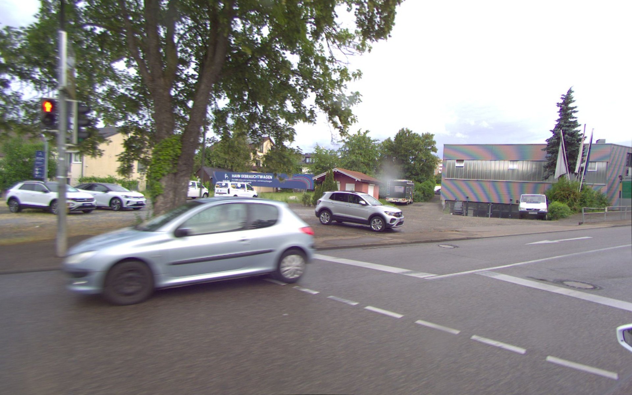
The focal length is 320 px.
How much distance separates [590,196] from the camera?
35.5 metres

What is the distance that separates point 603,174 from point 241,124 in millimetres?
41468

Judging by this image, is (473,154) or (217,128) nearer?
(217,128)

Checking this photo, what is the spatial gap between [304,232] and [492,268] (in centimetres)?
427

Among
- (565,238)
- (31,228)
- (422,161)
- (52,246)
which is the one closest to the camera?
(52,246)

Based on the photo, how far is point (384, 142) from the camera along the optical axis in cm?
6371

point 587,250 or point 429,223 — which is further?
point 429,223

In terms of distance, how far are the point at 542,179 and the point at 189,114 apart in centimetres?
4163

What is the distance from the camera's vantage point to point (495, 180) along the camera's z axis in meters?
40.2

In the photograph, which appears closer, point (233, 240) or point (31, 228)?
point (233, 240)

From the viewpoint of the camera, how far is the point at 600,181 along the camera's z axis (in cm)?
3598

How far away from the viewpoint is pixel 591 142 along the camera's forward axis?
36277 millimetres

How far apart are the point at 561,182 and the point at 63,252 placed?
36721 mm

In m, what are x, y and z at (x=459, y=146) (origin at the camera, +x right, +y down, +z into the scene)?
(18.19, -6.60, 41.81)

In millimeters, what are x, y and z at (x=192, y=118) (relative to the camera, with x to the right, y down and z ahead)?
(-3676, -2293, 9433)

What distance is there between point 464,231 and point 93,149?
46.5ft

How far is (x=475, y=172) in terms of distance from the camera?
41190mm

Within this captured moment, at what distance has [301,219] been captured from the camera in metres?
5.83

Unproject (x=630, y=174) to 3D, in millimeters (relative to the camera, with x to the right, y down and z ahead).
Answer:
(33602, -2591, 34845)

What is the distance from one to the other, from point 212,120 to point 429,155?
2092 inches

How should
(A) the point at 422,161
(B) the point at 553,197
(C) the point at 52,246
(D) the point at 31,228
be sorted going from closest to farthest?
(C) the point at 52,246
(D) the point at 31,228
(B) the point at 553,197
(A) the point at 422,161

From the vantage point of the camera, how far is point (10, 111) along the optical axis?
1017 cm

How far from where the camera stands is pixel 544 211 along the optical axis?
27.5m
